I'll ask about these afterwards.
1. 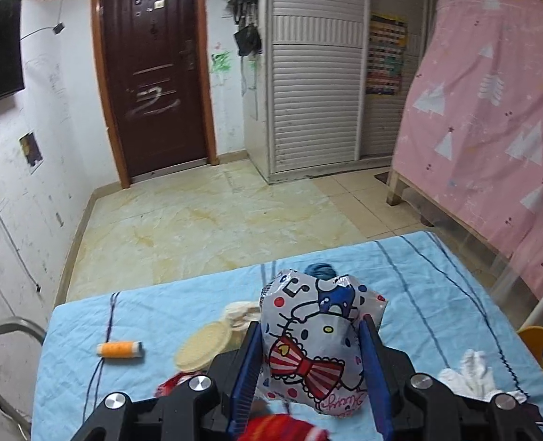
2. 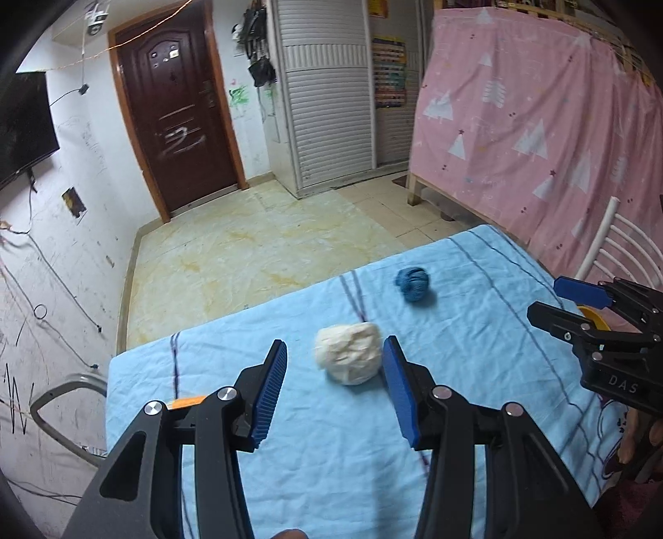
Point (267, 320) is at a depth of 253 mm.
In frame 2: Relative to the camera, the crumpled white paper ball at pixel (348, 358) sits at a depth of 189 mm.
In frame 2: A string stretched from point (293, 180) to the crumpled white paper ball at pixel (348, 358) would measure 1906 mm.
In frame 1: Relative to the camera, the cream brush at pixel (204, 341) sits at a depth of 239 mm.
